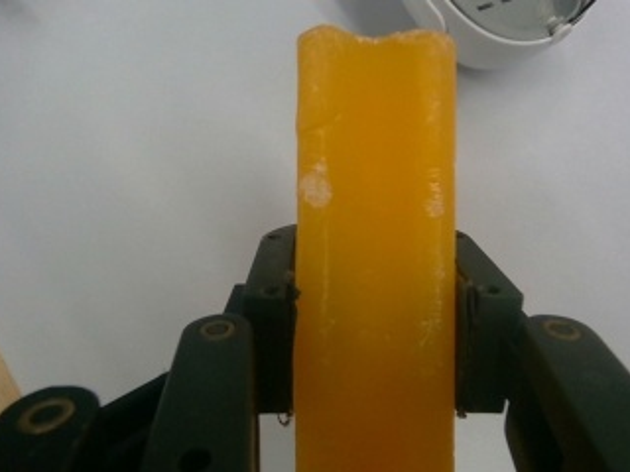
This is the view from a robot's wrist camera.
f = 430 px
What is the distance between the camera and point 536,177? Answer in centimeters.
The depth is 22.0 centimeters.
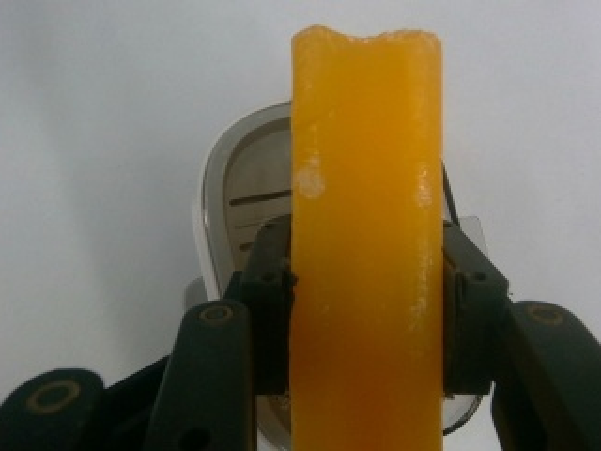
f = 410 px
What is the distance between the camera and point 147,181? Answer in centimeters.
The depth is 18.8 centimeters.
